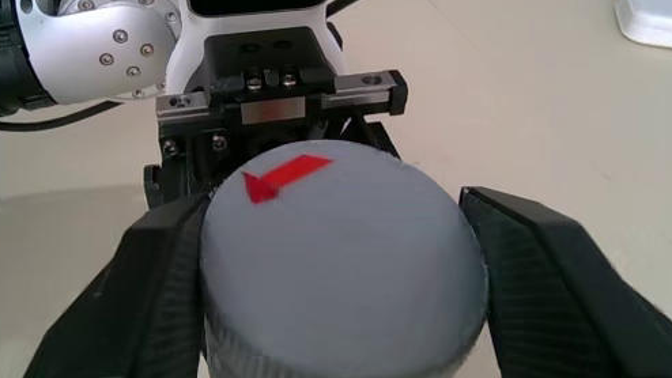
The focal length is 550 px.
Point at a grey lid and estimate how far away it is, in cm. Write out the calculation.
Pixel: (350, 279)
Endpoints: (203, 263), (482, 263)
Apparent size = 482 − 203 = 279 px
Physical size ≈ 4.5 cm
Depth = focal length × physical size / apparent size = 550 × 4.5 / 279 = 8.9 cm
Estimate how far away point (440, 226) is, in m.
0.090
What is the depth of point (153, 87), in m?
0.238
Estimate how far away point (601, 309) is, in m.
0.063
